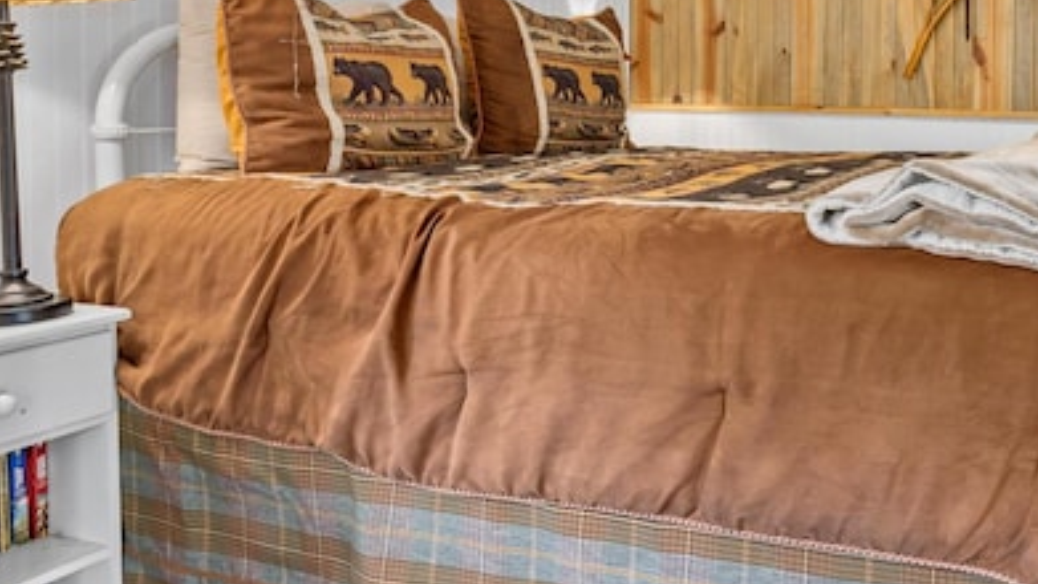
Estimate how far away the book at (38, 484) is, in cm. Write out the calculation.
Endpoints: (37, 444), (41, 537)
Actual span ≈ 15.1 cm
Span in the image = sqrt((41 - 37)^2 + (537 - 444)^2) = 93 px
Focal length ≈ 1170 px
Depth = focal length * actual span / span in the image = 1170 * 15.1 / 93 = 190.0 cm
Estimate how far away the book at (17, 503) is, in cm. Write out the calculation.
Endpoints: (17, 450), (20, 543)
Actual span ≈ 15.0 cm
Span in the image = sqrt((20 - 17)^2 + (543 - 450)^2) = 93 px
Depth = focal length * actual span / span in the image = 1170 * 15.0 / 93 = 188.7 cm
